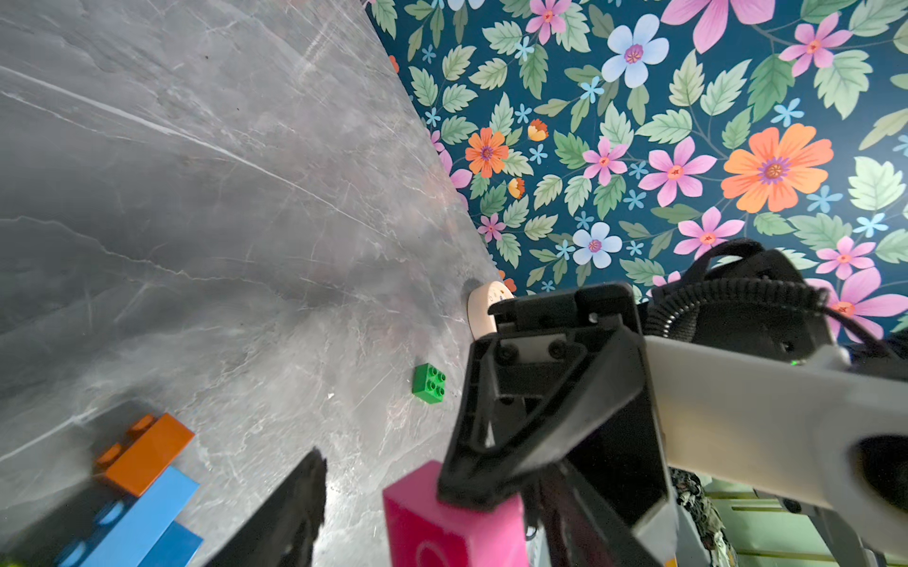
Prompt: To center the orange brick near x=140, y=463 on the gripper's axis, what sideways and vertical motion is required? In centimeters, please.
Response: left 14.7 cm; down 5.6 cm

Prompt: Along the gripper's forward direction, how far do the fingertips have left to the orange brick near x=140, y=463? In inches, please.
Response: 1.6 in

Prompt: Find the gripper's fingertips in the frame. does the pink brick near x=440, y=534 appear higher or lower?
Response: lower

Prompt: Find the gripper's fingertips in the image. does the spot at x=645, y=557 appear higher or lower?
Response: lower

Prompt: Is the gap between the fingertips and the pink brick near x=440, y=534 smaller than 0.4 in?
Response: no

